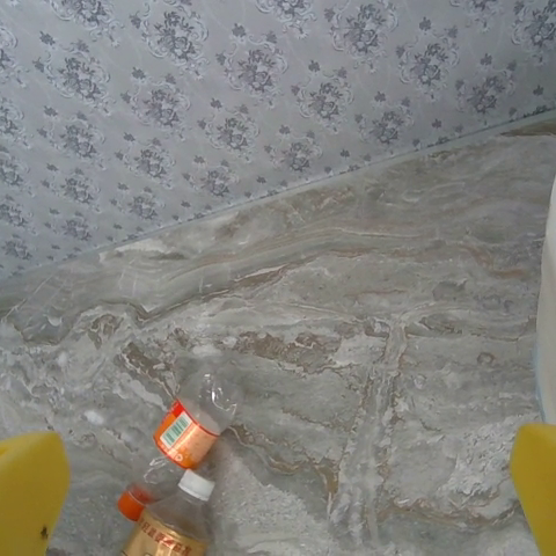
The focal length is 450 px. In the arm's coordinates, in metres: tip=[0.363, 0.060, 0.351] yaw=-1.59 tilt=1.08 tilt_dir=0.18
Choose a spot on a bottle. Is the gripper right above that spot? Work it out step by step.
Bottle: pixel (204, 408)
Where the gripper would land: (442, 547)
Gap right in the picture ~ -0.187 m
Gap up in the picture ~ 0.117 m
Picture right, in the arm's axes = (cos(yaw), sin(yaw)) = (cos(-1.59), sin(-1.59)) = (-0.019, -1.000)
Picture up, in the arm's axes = (-sin(yaw), cos(yaw)) = (1.000, -0.019)
Move = gap right * picture right + gap up * picture up = -0.187 * (-0.019, -1.000) + 0.117 * (1.000, -0.019) = (0.121, 0.185) m
Goal = tip + move = (0.363, 0.060) + (0.121, 0.185) = (0.484, 0.245) m
Length of the move = sqrt(0.121**2 + 0.185**2) = 0.221 m
Lined up (within 0.02 m)? 0.221 >= 0.02, so no
